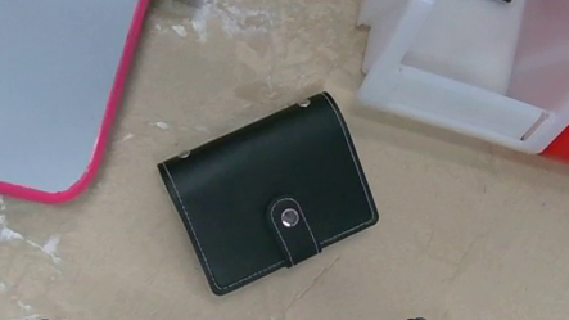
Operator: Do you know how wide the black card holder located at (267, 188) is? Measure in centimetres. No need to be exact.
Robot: About 10 cm
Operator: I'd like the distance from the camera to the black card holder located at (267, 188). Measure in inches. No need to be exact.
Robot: About 12 in
